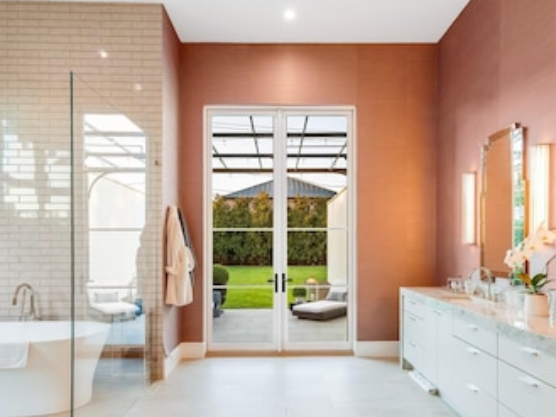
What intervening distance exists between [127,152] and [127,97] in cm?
65

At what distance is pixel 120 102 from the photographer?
3869mm

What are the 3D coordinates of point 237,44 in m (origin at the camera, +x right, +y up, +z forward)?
(-0.45, 1.83, 5.31)

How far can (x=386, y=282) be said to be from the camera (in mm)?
5149

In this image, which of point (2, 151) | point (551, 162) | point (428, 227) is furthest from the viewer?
point (428, 227)

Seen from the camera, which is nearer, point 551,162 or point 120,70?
point 551,162

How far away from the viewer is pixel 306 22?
190 inches

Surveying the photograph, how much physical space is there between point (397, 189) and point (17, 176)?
12.8 ft

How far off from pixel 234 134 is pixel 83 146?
8.11 ft

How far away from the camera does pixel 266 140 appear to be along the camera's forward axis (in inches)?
211

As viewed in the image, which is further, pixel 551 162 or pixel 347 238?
pixel 347 238

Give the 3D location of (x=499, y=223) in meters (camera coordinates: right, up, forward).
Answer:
(1.83, -0.13, 3.76)

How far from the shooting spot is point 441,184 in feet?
16.8

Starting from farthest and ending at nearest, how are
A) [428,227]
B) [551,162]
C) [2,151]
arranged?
[428,227]
[2,151]
[551,162]

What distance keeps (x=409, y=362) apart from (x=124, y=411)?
2668 millimetres

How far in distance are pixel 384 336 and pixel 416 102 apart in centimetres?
271

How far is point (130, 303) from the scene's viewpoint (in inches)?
145

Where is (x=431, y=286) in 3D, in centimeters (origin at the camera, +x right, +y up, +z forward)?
(175, -89, 512)

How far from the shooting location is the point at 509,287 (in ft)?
11.5

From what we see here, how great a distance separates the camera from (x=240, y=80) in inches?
208

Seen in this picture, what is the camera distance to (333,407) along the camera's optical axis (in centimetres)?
348

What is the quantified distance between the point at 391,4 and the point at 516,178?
2086mm
